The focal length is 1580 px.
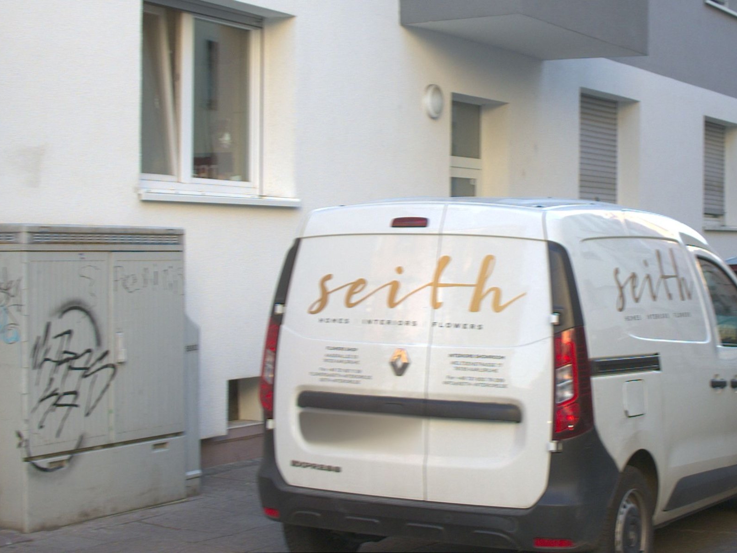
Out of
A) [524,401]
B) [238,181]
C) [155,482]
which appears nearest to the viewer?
[524,401]

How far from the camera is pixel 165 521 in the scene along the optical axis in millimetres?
8738

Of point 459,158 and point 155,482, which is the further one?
point 459,158

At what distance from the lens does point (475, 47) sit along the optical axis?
13.4 metres

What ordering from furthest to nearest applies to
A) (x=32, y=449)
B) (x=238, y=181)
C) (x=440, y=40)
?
(x=440, y=40)
(x=238, y=181)
(x=32, y=449)

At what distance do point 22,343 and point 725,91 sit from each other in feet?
43.4

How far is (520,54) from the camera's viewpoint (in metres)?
14.2

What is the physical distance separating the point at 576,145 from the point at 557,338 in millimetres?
9064

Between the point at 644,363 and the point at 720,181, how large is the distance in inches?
542

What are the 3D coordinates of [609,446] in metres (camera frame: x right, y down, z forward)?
(0.99, 0.69, 6.49)

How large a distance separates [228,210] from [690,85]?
942 centimetres

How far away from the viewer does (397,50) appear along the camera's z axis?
12253 mm

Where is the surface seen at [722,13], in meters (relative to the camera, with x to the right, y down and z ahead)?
(4.33, -3.20, 19.34)

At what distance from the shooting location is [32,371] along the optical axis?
803 centimetres

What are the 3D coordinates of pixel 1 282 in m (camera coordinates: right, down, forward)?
(-1.89, 0.03, 8.12)

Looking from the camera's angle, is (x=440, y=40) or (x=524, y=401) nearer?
(x=524, y=401)

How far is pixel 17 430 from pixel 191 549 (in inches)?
42.8

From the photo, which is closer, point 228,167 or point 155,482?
point 155,482

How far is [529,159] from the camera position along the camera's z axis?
568 inches

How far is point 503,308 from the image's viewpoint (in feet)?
21.8

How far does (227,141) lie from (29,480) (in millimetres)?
3949

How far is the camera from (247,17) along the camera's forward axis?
10942 mm

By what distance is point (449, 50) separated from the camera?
12993 mm
